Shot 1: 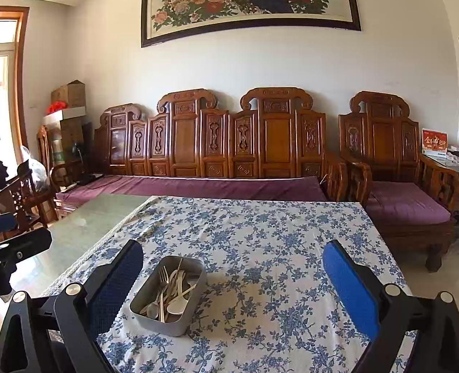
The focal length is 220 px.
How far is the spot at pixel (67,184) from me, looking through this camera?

5.3 feet.

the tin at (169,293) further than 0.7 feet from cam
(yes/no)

Yes.

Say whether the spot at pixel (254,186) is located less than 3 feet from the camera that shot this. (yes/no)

No.

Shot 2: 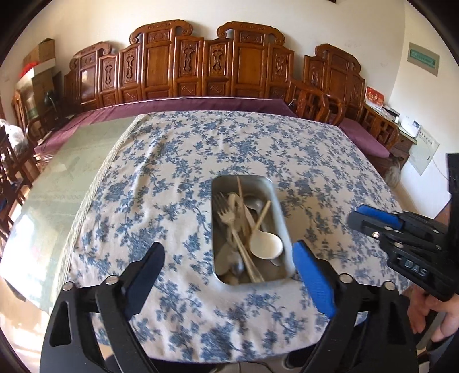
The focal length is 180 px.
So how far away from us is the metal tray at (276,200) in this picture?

1.0 feet.

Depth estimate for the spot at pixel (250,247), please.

0.9 feet.

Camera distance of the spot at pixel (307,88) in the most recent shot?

2.9 feet.

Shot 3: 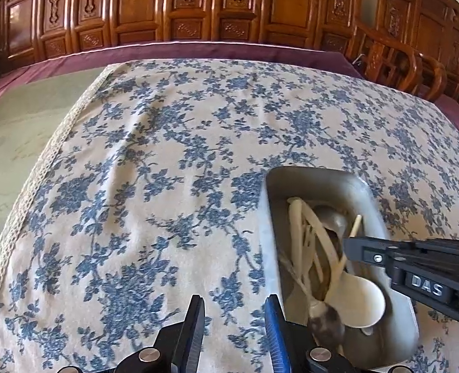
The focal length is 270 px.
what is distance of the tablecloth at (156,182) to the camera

1.1 feet.

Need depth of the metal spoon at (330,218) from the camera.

1.0 feet.

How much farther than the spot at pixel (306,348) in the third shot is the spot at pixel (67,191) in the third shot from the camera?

0.8 feet.

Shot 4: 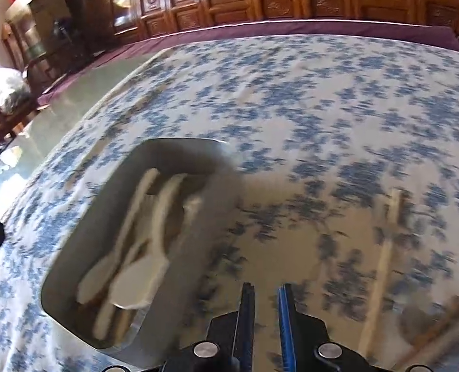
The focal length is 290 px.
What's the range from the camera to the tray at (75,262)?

0.8 feet.

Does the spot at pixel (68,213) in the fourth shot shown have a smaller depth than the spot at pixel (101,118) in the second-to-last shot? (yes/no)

Yes.

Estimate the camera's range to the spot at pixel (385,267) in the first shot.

1.6 feet.

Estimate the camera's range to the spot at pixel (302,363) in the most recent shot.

0.2 feet.

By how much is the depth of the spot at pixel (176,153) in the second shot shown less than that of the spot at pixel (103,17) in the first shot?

3.5 feet.

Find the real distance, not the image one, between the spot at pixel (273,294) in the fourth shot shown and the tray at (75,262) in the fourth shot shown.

0.6 feet.

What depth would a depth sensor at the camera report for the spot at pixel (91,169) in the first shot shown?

6.4 feet.

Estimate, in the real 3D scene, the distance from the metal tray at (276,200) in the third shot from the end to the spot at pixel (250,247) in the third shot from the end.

0.3 feet.

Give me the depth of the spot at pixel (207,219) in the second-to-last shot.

1.0 feet.

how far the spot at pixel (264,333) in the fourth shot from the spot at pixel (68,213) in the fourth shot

1.0 feet.

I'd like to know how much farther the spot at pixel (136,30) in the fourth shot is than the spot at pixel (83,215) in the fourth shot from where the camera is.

4.2 feet.

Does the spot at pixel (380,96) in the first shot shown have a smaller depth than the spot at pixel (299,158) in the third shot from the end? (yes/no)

No.

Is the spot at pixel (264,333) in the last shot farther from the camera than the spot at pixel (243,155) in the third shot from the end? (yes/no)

No.

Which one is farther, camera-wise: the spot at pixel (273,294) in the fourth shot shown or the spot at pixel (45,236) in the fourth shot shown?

The spot at pixel (45,236) in the fourth shot shown.

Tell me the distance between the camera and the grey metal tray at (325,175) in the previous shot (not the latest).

1.0 feet.

